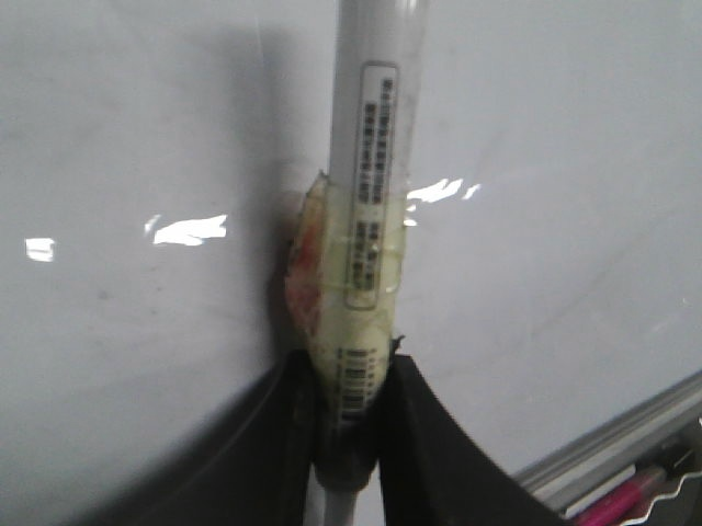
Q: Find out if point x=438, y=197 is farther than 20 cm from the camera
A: no
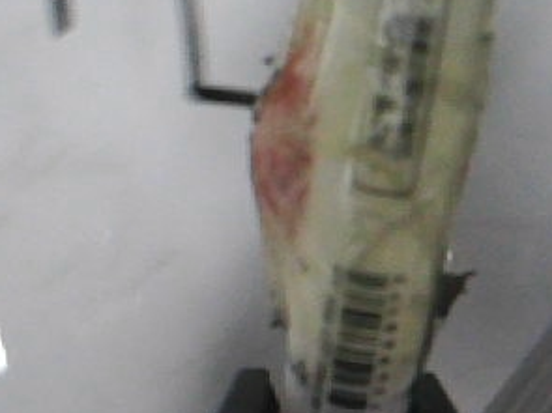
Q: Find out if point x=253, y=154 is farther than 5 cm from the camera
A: yes
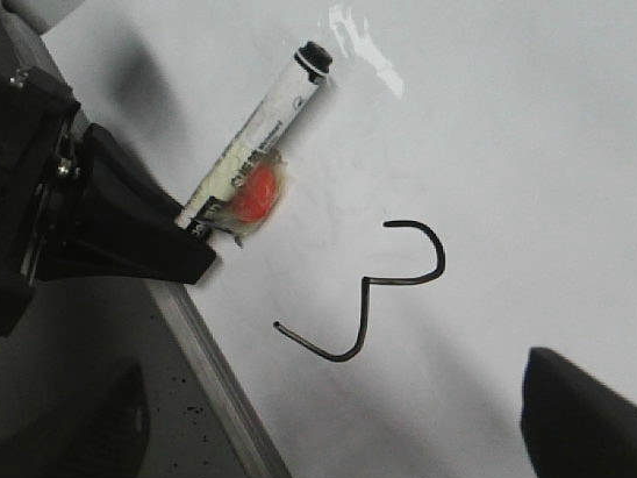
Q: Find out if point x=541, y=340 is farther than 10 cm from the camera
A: yes
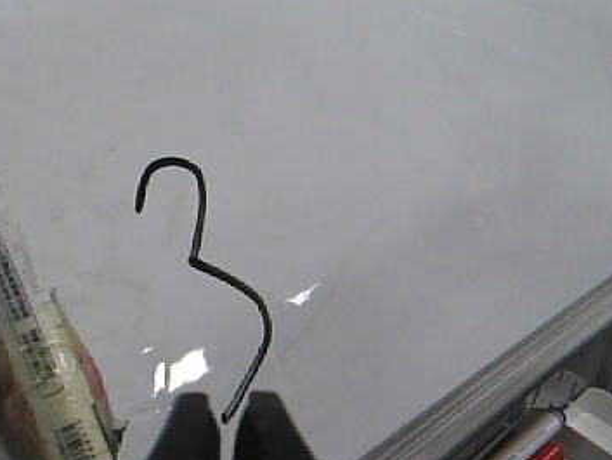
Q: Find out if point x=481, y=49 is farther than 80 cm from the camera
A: no
